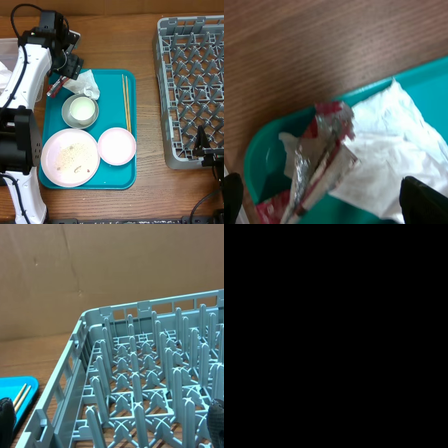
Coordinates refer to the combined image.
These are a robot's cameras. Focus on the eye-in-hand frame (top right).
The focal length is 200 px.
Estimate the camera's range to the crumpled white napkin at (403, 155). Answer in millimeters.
~168 mm.
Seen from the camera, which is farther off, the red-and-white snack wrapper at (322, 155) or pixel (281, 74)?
Pixel (281, 74).
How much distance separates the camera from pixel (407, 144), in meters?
~0.169 m.
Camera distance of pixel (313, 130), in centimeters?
~13.2 cm.
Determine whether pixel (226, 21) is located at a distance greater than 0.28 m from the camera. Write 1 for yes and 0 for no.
0
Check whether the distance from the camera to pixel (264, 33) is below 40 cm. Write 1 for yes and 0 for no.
1
